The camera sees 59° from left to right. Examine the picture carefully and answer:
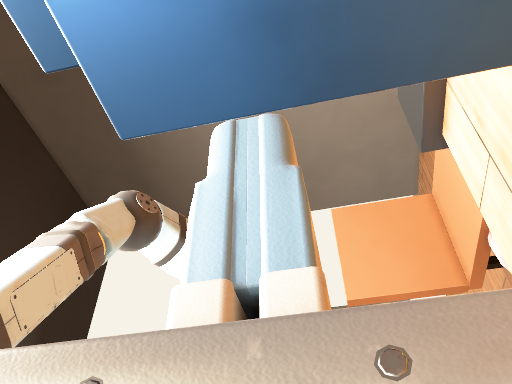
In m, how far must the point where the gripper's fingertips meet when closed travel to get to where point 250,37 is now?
0.06

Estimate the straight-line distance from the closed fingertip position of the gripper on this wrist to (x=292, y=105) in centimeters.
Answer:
6.0

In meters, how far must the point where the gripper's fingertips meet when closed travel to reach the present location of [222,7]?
0.06

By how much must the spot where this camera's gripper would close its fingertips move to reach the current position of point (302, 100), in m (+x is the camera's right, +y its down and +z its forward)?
(0.017, -0.030, 0.050)

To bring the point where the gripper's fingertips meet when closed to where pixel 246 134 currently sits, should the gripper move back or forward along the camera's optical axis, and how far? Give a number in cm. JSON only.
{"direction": "back", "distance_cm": 1.9}

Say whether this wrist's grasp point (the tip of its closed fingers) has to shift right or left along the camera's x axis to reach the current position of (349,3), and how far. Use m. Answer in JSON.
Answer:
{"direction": "right", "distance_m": 0.030}

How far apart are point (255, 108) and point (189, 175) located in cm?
420.6

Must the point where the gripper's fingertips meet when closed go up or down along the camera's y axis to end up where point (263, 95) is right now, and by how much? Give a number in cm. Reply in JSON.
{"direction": "up", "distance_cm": 3.2}

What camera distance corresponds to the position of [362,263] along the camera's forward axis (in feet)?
6.03

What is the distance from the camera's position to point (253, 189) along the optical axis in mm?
98

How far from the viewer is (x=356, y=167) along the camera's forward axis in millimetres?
4290

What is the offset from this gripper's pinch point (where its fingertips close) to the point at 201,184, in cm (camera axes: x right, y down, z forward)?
(-1.4, 0.5, -2.8)

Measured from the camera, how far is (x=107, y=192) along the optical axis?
4488mm

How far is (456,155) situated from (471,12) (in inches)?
15.94

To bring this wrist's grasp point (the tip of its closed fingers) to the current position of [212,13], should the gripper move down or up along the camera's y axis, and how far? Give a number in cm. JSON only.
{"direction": "up", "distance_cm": 5.5}

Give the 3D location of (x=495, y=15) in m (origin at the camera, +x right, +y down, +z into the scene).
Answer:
(0.083, -0.061, 0.157)

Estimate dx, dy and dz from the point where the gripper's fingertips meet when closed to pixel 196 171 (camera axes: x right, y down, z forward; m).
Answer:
(-0.568, -0.188, 4.172)

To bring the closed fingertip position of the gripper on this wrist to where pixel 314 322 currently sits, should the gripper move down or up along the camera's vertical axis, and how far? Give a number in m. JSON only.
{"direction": "down", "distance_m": 0.026}

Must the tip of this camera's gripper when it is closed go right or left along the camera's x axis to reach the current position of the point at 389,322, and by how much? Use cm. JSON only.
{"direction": "right", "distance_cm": 1.7}

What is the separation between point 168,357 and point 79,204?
186.79 inches
